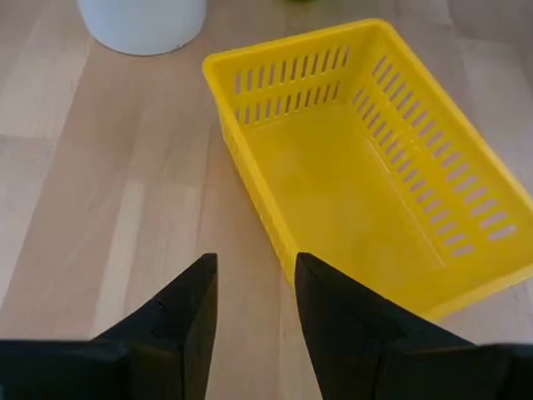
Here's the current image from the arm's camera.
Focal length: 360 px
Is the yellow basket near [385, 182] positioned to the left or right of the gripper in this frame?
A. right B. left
A
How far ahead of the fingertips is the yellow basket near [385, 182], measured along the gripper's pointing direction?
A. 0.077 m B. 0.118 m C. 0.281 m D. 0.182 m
B
